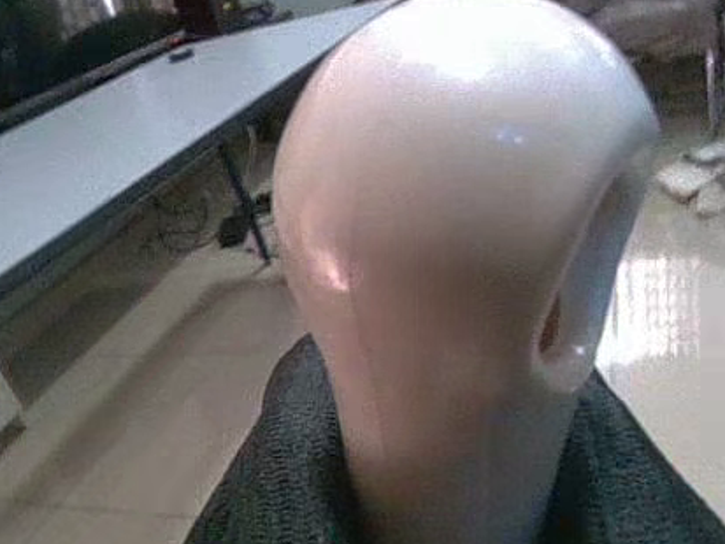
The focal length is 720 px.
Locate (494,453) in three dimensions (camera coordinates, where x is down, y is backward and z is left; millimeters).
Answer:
(15, -59, -11)

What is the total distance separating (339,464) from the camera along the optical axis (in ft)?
0.224

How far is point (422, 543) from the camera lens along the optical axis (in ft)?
0.203

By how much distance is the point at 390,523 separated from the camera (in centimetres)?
6.3

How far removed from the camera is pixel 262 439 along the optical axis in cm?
7.4

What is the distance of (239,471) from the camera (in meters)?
0.075

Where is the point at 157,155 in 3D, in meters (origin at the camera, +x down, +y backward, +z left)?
(-0.142, -0.886, 0.251)

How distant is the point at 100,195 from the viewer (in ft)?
2.641

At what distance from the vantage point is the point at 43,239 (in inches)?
28.43

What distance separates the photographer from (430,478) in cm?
5.9

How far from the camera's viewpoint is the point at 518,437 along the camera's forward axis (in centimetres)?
5.9
